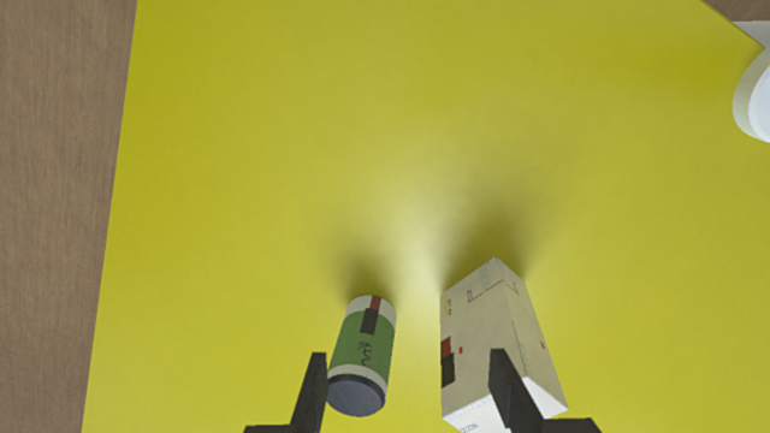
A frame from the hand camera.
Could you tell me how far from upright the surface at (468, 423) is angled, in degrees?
~90°.
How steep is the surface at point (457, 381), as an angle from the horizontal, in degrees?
~90°.
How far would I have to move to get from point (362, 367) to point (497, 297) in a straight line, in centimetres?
~15.0 cm.
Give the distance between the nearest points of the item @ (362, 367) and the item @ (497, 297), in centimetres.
~6.0 cm.
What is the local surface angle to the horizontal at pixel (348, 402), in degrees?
~0°.
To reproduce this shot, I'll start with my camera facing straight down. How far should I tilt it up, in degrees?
~30°.
